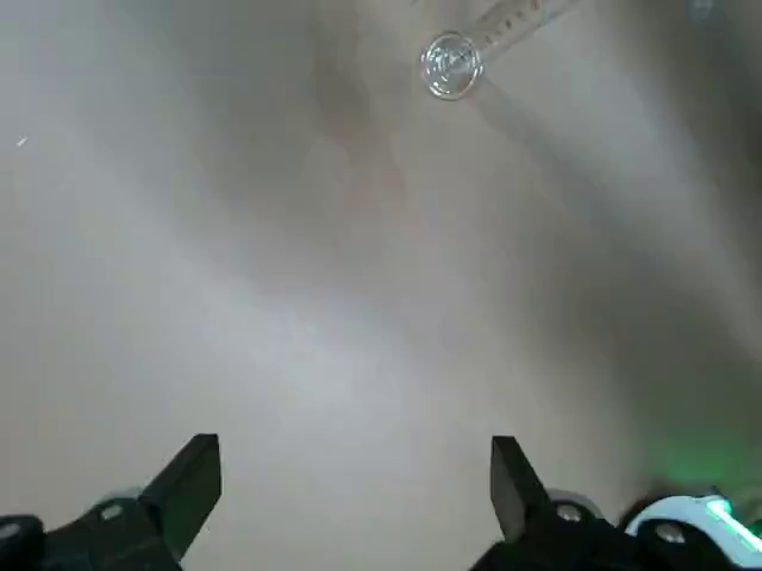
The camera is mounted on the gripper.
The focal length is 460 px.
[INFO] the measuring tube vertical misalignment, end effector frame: up: 23.4 centimeters
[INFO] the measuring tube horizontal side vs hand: right
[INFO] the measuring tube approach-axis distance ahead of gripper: 31.5 centimeters
